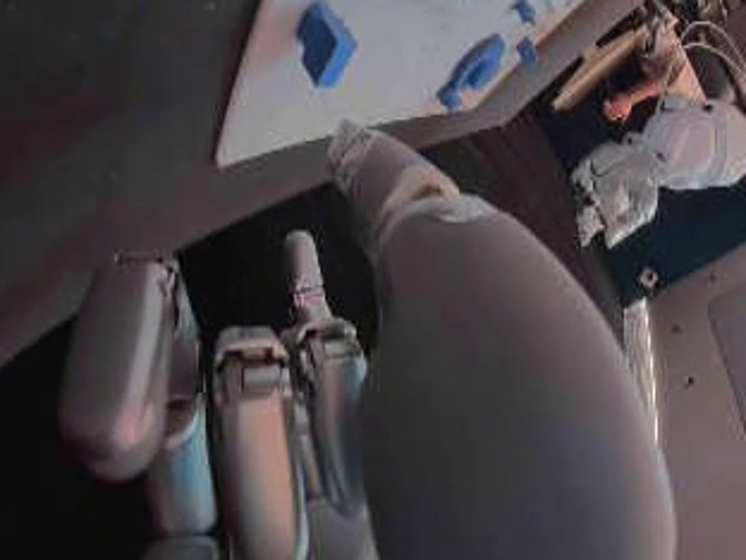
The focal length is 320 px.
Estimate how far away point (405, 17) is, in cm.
16.3
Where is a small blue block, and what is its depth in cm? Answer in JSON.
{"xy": [328, 46], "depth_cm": 11.5}
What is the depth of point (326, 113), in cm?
20.2
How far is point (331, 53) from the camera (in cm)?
11.6
